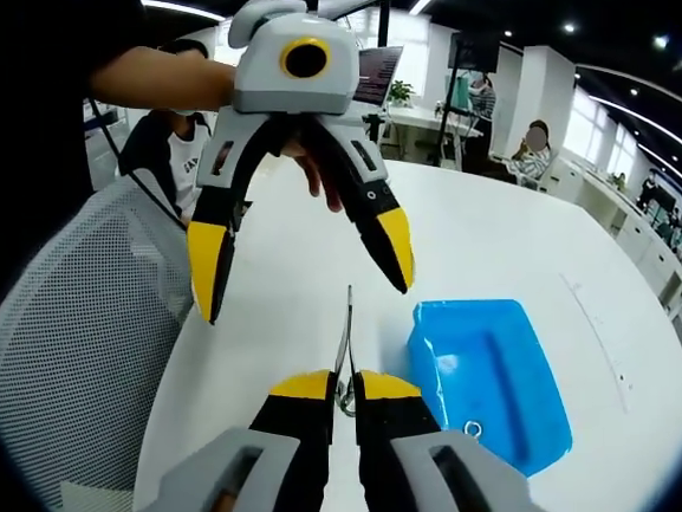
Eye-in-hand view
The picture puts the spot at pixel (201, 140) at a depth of 68.3 centimetres.
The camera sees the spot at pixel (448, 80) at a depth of 139.2 centimetres.
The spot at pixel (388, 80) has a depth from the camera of 62.8 centimetres.
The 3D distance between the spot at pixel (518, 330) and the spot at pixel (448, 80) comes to 192.6 centimetres.
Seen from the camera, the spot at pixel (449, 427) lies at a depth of 15.9 centimetres.
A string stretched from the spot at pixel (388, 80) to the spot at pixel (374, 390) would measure 81.6 centimetres.
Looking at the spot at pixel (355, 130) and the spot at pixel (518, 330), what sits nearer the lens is the spot at pixel (355, 130).
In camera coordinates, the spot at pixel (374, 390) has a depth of 8.7 centimetres.
